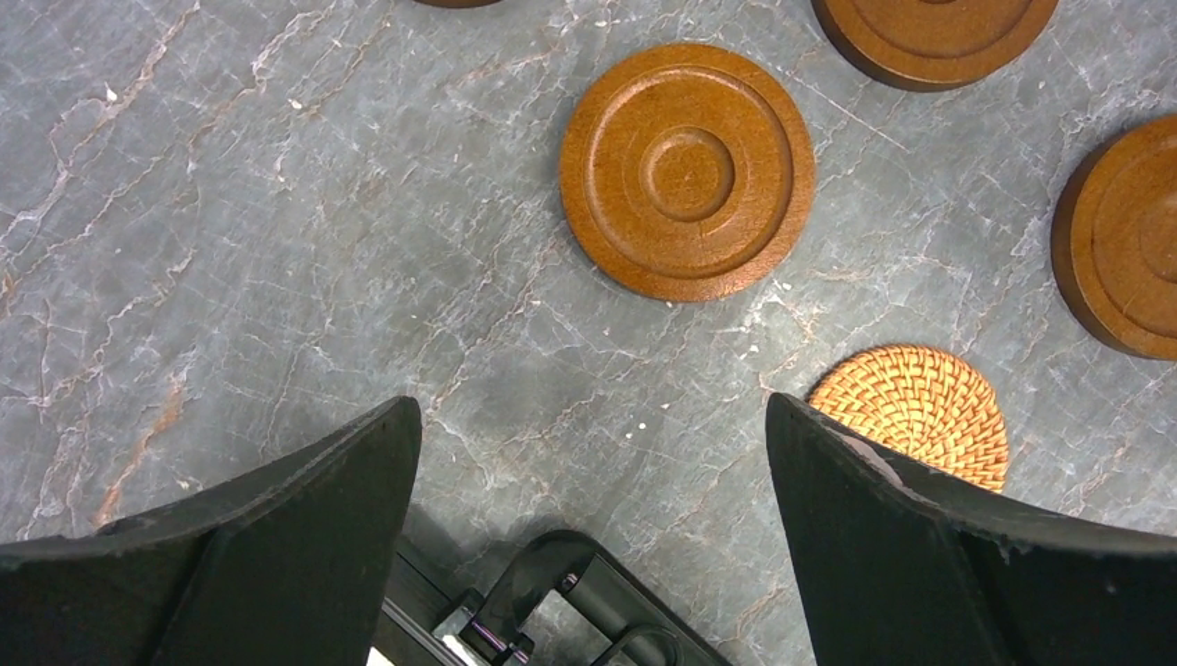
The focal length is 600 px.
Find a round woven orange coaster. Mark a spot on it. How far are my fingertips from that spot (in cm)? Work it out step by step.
Where the fingertips would meet: at (590, 409), depth ≈ 14.9 cm
Round woven orange coaster: at (905, 394), depth ≈ 26.7 cm
Ahead = object depth − fingertip depth = 26.7 − 14.9 = 11.8 cm
Right of the fingertips ≈ 13.9 cm
Down from the fingertips ≈ 0.8 cm
Distance = √(ahead² + right² + down²) = √(11.8² + 13.9² + 0.8²) = 18.3 cm
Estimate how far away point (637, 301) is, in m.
0.268
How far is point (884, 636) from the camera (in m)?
0.089
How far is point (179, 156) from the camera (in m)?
0.261
